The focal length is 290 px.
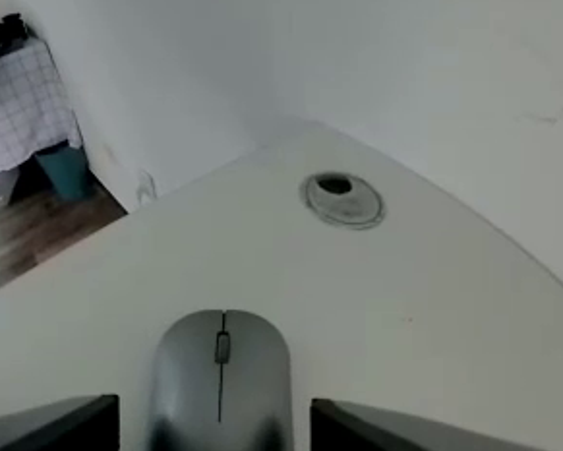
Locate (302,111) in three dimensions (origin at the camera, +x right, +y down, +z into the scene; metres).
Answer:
(0.026, -0.127, 0.328)

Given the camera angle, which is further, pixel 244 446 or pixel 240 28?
pixel 240 28

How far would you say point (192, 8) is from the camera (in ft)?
1.134

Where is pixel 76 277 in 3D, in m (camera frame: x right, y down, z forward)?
(-0.125, 0.030, 0.149)

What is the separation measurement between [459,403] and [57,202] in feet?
5.253

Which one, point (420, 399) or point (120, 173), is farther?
point (120, 173)

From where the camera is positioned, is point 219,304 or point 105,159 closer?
point 219,304

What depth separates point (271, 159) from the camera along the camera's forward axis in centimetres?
25.9

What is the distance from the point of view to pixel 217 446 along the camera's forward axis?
8.5cm

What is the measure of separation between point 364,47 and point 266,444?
0.965 ft

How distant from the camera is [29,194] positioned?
46.85 inches

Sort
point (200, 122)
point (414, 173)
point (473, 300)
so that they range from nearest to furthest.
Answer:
point (473, 300), point (414, 173), point (200, 122)

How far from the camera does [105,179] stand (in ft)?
3.625

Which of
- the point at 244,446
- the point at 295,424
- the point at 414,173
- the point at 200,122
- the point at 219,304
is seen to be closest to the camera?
the point at 244,446

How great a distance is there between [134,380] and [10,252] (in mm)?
1389

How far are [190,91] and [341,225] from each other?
1.195 ft

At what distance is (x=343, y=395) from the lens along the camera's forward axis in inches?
5.13

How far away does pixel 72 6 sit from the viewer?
1.844 ft

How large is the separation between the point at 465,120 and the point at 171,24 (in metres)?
0.412

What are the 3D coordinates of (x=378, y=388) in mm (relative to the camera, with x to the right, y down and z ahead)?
(52, 79, 135)

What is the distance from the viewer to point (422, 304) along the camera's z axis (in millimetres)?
175

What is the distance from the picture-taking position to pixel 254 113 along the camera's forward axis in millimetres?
377

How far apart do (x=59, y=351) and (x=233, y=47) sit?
1.223 feet
